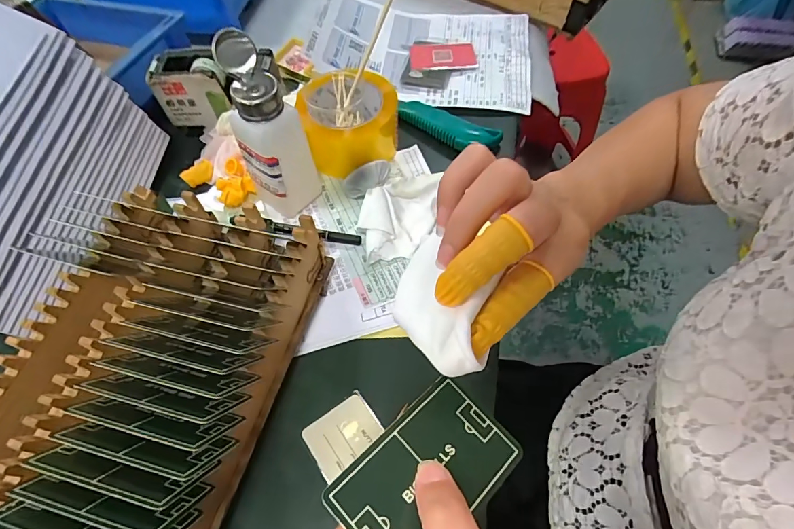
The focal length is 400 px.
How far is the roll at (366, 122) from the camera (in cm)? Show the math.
Opposite edges: (342, 71), (342, 179)
Real size ≈ 12.1 cm
Apparent size = 179 − 71 = 108 px
Depth = focal length × real size / apparent size = 400 × 12.1 / 108 = 44.8 cm
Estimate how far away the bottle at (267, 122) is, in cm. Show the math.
Opposite edges: (223, 28), (297, 216)
Real size ≈ 18.6 cm
Apparent size = √((297 − 223)² + (216 − 28)²) = 202 px
Depth = focal length × real size / apparent size = 400 × 18.6 / 202 = 36.8 cm
